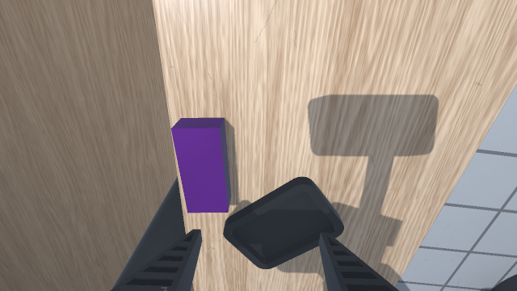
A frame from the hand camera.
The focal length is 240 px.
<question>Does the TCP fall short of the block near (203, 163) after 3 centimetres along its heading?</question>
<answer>yes</answer>
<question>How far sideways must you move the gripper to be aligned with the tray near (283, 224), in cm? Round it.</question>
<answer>2 centimetres to the right</answer>
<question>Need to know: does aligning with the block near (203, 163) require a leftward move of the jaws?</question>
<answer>yes</answer>
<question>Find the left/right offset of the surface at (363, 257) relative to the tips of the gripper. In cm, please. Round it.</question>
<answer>10 centimetres to the right</answer>
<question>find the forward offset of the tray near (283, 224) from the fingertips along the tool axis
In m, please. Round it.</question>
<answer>0.06 metres</answer>
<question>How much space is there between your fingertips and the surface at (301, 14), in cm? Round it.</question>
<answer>13 centimetres</answer>
